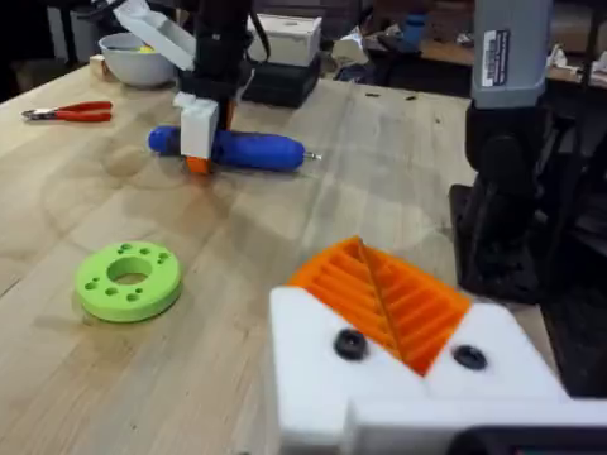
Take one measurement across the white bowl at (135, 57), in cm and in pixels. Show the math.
Real size ≈ 14.1 cm
Edge pixels: (100, 39), (162, 84)
Size in the image = √((162 - 100)² + (84 - 39)²) = 77 px
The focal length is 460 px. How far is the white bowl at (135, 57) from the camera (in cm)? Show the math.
Depth = focal length · real size / size in the image = 460 · 14.1 / 77 = 84.2 cm
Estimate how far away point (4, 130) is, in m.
0.67
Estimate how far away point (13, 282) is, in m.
0.41
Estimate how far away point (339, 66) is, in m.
1.54
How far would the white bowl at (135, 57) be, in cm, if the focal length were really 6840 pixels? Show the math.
Depth = focal length · real size / size in the image = 6840 · 14.1 / 77 = 1252.5 cm
